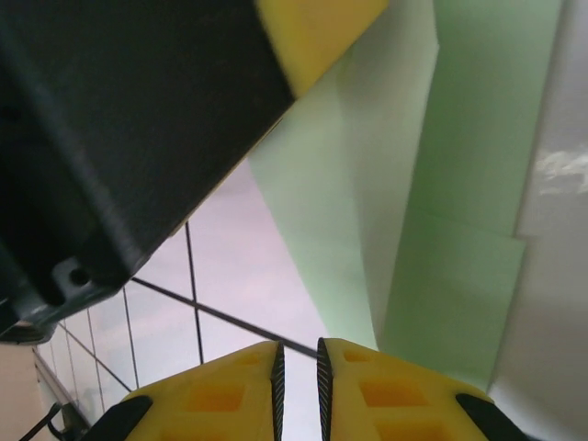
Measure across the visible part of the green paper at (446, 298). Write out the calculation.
Actual size ≈ 2.9 cm
Edges: (393, 284), (507, 314)
Size in the image = √((507 - 393)² + (314 - 284)²) = 118 px
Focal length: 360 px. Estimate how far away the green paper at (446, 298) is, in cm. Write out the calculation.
Depth = focal length · actual size / size in the image = 360 · 2.9 / 118 = 8.8 cm
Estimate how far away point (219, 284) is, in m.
0.170
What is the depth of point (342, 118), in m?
0.109
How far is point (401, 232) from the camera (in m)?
0.101
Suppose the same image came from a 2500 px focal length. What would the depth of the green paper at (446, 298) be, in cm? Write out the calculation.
Depth = focal length · actual size / size in the image = 2500 · 2.9 / 118 = 61.4 cm
